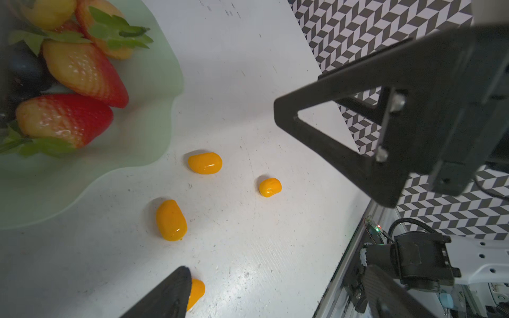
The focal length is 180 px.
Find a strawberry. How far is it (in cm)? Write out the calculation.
Pixel: (80, 66)
Opposite edges: (75, 91), (99, 49)
Size in pixels = √((99 − 75)² + (91 − 49)²) = 48 px
Actual size ≈ 3.6 cm
Distance from the camera = focal length × actual size / size in pixels = 180 × 3.6 / 48 = 13.5 cm
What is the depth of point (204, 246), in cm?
20.2
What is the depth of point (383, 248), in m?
0.343
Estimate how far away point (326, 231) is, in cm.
35.1
